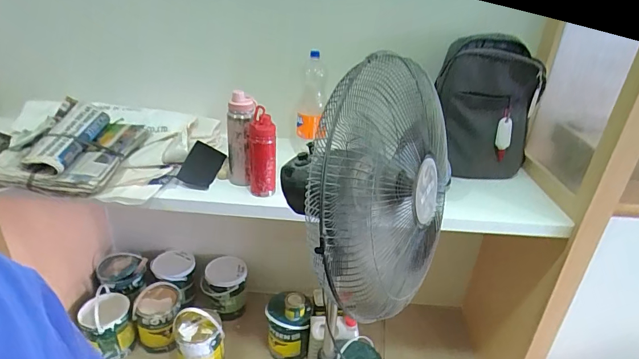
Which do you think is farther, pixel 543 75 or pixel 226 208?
pixel 543 75

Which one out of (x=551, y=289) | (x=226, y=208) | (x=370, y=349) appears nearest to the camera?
(x=226, y=208)

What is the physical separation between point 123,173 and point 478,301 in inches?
61.76

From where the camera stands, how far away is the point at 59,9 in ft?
3.516

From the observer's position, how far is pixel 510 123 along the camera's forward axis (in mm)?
1310

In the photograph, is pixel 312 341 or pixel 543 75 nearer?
pixel 543 75

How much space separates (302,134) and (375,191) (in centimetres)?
72.4

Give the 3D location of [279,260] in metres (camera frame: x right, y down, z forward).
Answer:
(-0.177, 0.363, 1.760)

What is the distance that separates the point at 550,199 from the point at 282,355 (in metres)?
1.080

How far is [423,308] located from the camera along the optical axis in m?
1.868

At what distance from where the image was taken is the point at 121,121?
123.5 centimetres

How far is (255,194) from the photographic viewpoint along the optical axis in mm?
1099

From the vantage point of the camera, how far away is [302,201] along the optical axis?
2.485ft

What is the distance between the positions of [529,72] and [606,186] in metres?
0.402

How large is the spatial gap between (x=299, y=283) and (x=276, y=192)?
81.8 cm

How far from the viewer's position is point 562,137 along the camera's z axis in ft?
4.126

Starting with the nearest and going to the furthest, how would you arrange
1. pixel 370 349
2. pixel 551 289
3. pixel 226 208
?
1. pixel 226 208
2. pixel 551 289
3. pixel 370 349

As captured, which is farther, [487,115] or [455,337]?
[455,337]

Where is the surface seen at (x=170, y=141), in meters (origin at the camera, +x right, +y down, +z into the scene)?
(-0.439, -0.111, 1.162)

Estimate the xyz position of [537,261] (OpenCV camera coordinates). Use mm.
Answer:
(892, 335, 1616)

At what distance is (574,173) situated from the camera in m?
1.175

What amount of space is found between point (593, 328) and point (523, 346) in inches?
12.47

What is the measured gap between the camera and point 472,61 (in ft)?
4.153
